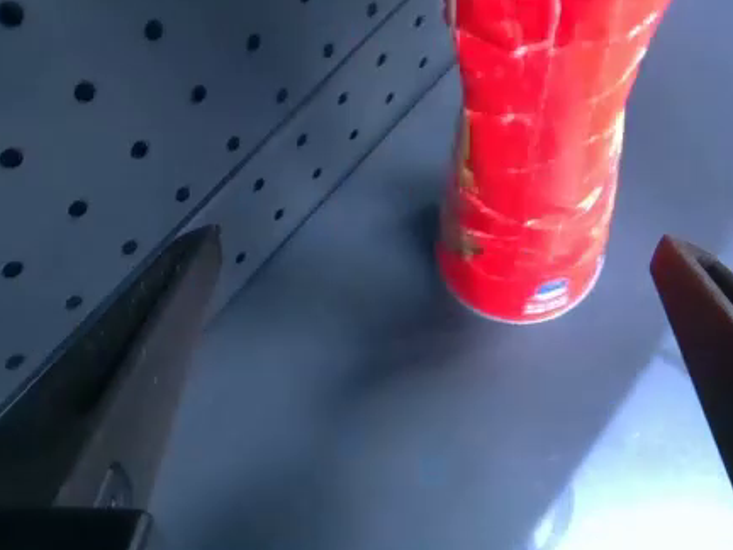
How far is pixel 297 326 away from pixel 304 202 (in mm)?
52

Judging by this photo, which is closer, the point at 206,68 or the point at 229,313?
the point at 206,68

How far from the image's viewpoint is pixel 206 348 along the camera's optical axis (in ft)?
0.754

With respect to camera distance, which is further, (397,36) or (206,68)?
(397,36)

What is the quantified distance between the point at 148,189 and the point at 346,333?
0.093m

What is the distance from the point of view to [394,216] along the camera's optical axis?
242 millimetres

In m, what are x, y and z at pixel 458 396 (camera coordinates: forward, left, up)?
(0.210, -0.036, -0.047)

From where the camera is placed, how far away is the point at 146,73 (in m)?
0.150

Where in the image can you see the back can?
[537,157]

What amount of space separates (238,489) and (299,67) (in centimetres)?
15.4

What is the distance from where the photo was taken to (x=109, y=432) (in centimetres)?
8.0

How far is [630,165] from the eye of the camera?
245 mm

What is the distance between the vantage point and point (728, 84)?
0.840 ft

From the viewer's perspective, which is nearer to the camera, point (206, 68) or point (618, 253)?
point (206, 68)

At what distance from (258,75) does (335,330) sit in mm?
100

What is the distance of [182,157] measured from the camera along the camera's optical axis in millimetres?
174

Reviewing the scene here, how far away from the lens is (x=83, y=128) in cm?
14.6

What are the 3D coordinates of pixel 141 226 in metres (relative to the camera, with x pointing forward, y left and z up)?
(0.177, 0.070, 0.015)
